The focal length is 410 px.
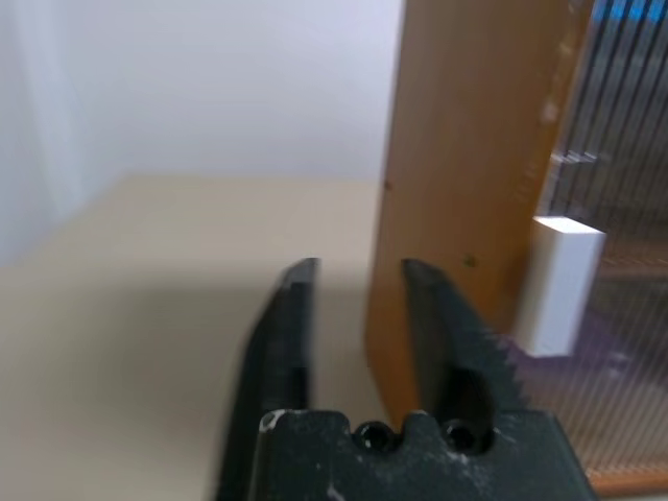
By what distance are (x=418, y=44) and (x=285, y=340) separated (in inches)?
8.17

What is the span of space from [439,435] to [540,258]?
112 mm

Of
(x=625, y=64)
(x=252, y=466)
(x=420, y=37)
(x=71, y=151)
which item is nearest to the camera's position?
(x=252, y=466)

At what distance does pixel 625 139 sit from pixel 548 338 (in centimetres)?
8.5

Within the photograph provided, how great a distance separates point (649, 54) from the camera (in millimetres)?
142

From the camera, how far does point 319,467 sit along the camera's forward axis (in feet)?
0.189

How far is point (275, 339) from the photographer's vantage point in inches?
3.12

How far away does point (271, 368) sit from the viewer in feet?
0.248

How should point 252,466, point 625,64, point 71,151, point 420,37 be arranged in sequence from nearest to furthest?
point 252,466 → point 625,64 → point 420,37 → point 71,151

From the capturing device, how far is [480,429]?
0.215 ft

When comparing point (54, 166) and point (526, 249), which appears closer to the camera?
point (526, 249)

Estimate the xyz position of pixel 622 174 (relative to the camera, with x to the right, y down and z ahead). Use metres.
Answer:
(0.117, -0.031, 0.162)

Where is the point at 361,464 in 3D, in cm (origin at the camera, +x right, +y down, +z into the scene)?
(0.4, 3.1, 5.8)

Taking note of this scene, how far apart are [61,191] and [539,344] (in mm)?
908

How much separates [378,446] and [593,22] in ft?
0.477

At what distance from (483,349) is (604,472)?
0.785ft

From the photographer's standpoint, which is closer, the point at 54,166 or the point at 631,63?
the point at 631,63

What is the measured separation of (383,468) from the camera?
0.189 ft

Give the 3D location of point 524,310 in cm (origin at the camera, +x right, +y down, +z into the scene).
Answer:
(7.7, 2.4, 16.2)

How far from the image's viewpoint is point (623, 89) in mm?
147

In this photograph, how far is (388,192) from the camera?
27.0 centimetres

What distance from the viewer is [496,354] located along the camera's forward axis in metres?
0.078

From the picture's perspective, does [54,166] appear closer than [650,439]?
No
